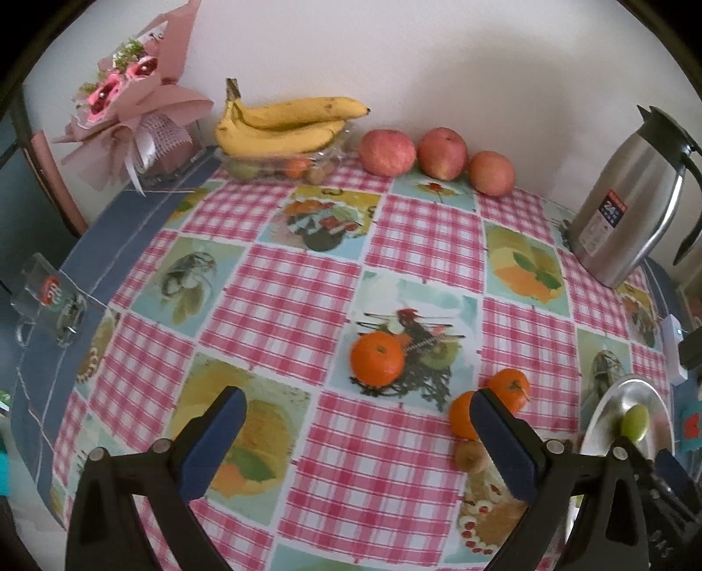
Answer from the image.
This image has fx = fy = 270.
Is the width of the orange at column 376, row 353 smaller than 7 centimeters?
yes

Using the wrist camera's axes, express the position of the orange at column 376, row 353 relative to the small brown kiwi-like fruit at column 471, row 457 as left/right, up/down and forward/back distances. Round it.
left 7 centimeters, up 7 centimeters and forward 3 centimeters

